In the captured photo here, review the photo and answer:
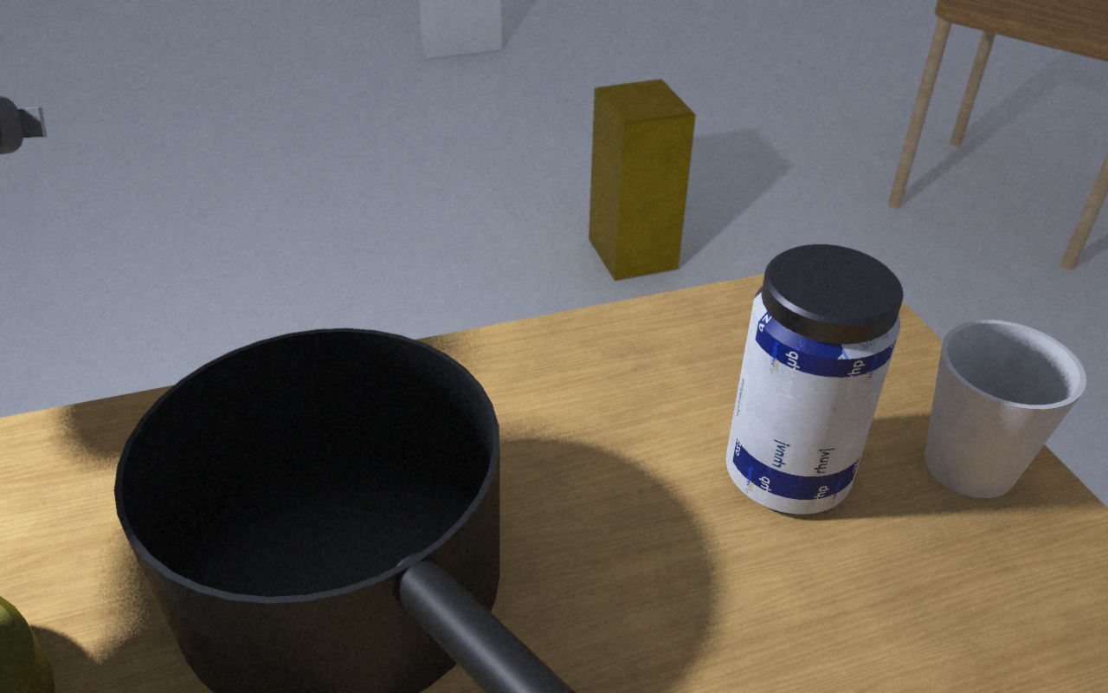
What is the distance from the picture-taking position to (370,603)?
0.38 m

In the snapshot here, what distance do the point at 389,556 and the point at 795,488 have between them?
217mm

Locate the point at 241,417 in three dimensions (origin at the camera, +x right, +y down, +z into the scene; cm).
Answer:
(-16.5, 3.8, 50.5)

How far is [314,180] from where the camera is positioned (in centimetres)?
223.7

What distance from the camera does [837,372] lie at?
456mm

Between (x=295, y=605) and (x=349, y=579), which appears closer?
(x=295, y=605)

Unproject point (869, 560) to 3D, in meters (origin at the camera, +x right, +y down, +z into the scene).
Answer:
(0.167, 0.113, 0.505)

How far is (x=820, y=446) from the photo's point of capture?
19.22 inches

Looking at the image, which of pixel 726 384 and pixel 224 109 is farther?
pixel 224 109

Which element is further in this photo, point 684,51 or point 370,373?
point 684,51

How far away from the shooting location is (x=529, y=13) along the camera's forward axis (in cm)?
305.4

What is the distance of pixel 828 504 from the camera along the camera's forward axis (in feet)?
1.71

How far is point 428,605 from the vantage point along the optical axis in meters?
0.37

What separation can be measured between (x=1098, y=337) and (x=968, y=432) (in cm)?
154.1

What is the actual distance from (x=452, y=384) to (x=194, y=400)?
0.13 m

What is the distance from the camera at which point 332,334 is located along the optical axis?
498 millimetres

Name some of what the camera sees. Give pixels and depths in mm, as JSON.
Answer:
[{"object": "jar", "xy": [812, 376], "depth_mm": 460}, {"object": "cup", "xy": [987, 426], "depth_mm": 499}]

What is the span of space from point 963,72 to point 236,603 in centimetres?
283.9
